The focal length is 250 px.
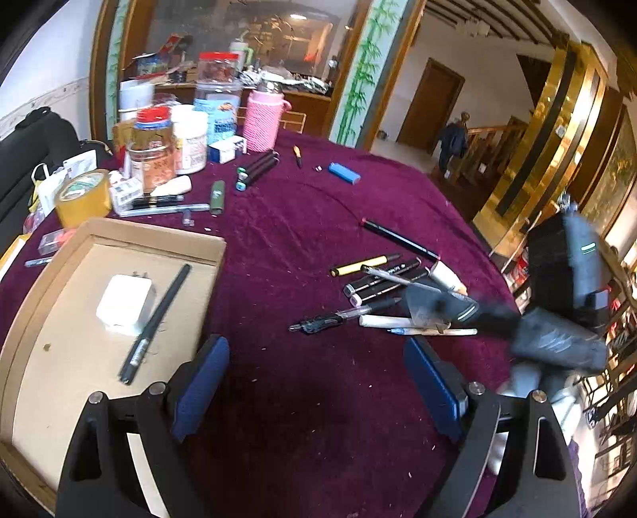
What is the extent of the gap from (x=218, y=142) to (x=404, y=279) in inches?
17.17

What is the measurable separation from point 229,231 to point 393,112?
4.869 meters

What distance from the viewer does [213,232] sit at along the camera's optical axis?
29.7cm

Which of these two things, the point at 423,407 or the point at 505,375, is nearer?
the point at 423,407

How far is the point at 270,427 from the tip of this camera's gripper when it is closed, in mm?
105

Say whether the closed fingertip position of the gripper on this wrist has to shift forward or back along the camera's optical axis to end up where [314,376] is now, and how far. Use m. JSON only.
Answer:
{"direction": "forward", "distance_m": 0.075}

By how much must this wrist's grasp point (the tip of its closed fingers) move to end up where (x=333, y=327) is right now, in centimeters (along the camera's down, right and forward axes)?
(2.6, 1.7, 11.6)

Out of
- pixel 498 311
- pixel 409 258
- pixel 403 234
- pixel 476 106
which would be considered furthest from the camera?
pixel 476 106

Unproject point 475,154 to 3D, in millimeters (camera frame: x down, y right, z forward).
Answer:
(-1617, 2250, 2653)

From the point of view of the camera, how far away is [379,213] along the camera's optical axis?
1.452ft

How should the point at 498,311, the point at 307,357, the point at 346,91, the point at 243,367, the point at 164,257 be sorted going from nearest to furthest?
the point at 498,311 < the point at 243,367 < the point at 307,357 < the point at 164,257 < the point at 346,91

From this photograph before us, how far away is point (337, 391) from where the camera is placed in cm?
20.0

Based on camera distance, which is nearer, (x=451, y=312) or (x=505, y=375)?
(x=451, y=312)

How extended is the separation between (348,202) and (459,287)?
245 mm

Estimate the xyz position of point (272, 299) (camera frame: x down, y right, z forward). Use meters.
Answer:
(0.033, -0.047, 0.252)

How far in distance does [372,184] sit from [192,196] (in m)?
0.385

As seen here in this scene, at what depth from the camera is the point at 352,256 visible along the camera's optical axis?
0.335 metres

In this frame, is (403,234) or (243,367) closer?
(243,367)

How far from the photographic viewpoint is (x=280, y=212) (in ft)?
1.186

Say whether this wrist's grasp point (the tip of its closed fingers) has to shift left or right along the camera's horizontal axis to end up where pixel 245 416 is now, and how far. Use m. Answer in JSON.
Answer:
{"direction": "left", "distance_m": 0.057}

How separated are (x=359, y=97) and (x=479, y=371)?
1.415m

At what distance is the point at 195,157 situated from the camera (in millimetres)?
370

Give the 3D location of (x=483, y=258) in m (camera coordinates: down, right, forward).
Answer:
(-0.021, 0.354, 0.432)

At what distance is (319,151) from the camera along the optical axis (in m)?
0.599

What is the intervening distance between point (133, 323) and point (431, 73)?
537.9 centimetres

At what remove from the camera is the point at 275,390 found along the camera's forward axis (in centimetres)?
18.7

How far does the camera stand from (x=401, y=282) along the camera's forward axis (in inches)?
11.57
